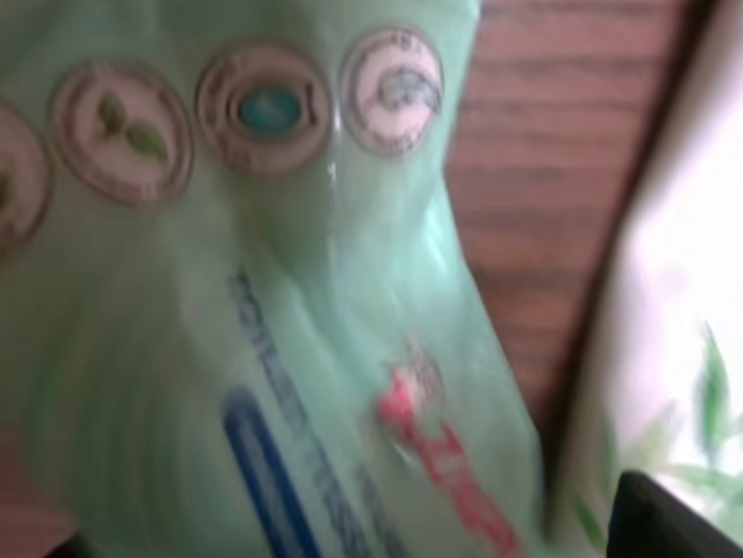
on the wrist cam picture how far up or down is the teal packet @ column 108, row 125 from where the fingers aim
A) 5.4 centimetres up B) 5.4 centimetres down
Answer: A)
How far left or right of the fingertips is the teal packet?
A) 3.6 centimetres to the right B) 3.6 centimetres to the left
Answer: B)
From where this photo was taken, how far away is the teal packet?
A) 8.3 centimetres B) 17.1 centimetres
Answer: A)
